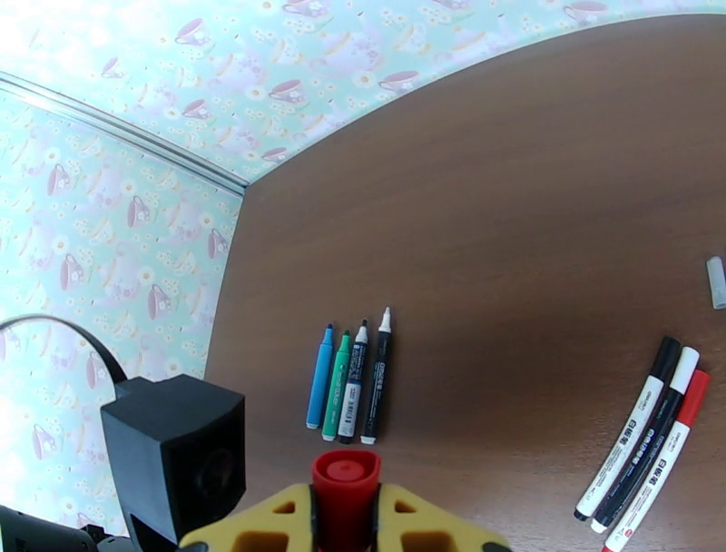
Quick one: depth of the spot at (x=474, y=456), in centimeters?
29.0 centimeters
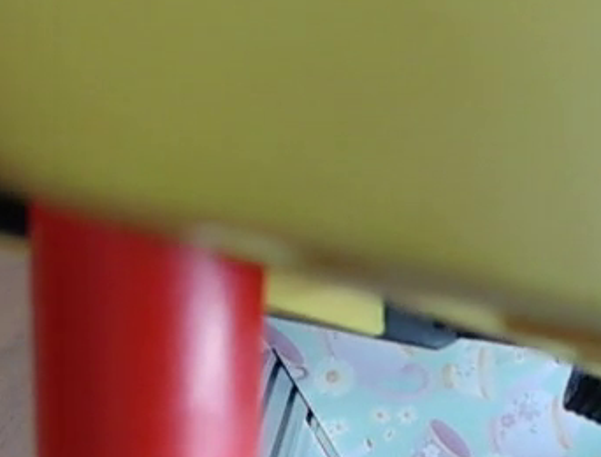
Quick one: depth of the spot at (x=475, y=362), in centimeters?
65.1 centimeters
